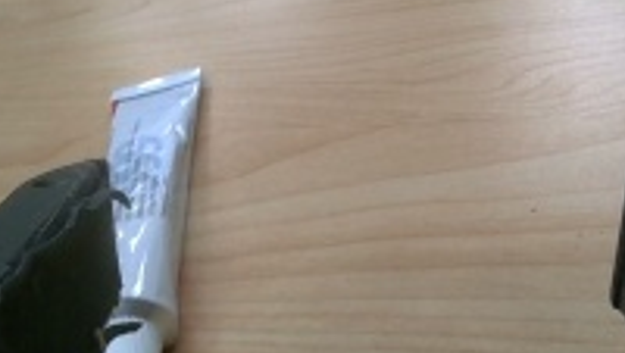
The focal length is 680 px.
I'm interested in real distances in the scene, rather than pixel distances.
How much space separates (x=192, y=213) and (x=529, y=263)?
0.094m

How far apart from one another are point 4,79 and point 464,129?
20.0cm

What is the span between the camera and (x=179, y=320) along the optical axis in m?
0.168

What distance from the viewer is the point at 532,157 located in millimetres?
179

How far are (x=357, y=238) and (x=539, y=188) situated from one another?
0.155 ft

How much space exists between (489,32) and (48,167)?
0.510ft

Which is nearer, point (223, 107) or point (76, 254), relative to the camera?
point (76, 254)

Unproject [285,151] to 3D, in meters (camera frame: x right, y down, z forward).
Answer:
(-0.008, -0.008, 0.206)

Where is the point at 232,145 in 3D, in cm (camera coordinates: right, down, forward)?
(-2.5, -1.0, 21.5)

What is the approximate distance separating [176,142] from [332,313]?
76mm

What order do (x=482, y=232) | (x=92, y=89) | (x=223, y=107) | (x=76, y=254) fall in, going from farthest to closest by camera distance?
(x=92, y=89), (x=223, y=107), (x=482, y=232), (x=76, y=254)

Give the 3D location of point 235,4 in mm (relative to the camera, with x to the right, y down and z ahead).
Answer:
(-32, -73, 285)

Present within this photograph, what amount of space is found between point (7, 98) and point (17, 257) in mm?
226

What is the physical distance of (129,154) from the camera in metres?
0.199

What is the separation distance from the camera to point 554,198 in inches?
6.58

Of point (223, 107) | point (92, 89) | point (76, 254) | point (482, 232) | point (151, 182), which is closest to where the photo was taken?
point (76, 254)

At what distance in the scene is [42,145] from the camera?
242 millimetres

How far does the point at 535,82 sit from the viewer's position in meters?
0.201

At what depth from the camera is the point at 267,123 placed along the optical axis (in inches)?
8.64

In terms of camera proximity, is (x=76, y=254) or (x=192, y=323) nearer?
(x=76, y=254)

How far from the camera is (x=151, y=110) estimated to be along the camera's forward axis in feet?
0.724

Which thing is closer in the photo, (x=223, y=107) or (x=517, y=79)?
(x=517, y=79)

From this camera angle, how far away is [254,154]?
0.208m
